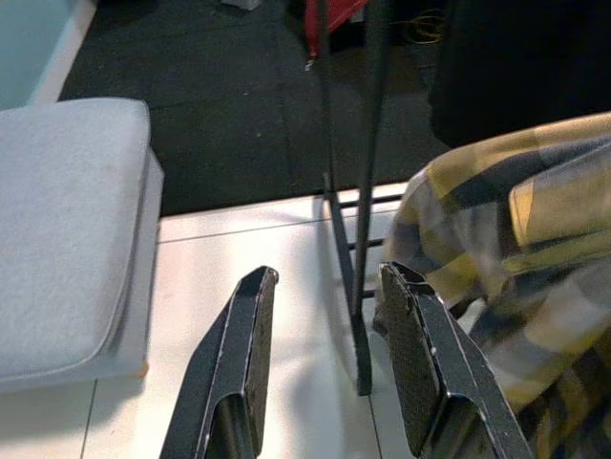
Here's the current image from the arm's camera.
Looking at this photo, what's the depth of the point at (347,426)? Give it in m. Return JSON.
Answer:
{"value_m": 0.699}
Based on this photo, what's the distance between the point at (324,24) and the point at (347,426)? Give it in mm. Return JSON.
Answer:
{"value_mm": 662}
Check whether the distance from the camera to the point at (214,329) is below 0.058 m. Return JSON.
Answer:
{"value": false}
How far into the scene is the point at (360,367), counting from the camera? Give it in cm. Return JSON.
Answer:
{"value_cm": 70.5}
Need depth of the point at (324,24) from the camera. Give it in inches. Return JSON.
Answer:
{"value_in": 22.2}
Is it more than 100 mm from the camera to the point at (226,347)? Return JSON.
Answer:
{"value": false}
